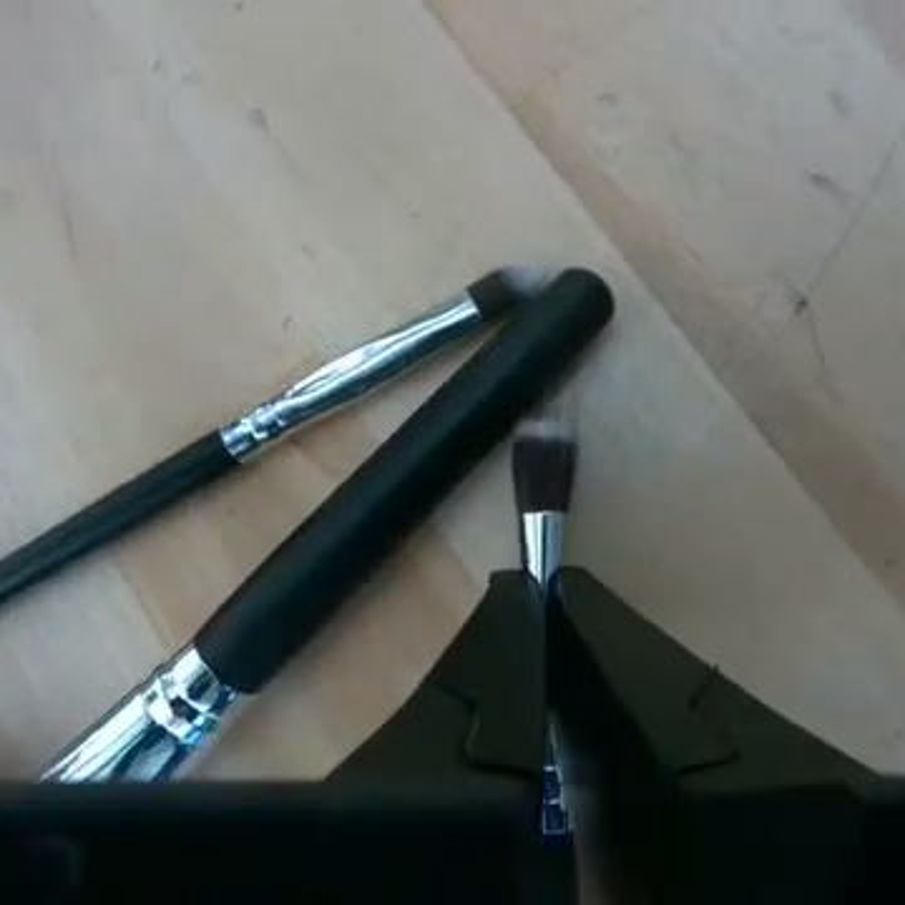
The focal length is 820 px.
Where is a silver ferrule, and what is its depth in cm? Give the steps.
Position in the image: (358, 373)
Edges: (223, 444), (478, 307)
Apparent span = √((478 − 223)² + (444 − 307)²) = 289 px
Actual span ≈ 3.7 cm
Depth = focal length × actual span ÷ apparent span = 820 × 3.7 ÷ 289 = 10.5 cm
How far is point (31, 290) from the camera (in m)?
0.113
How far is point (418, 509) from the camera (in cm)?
10.1
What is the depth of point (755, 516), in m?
0.099
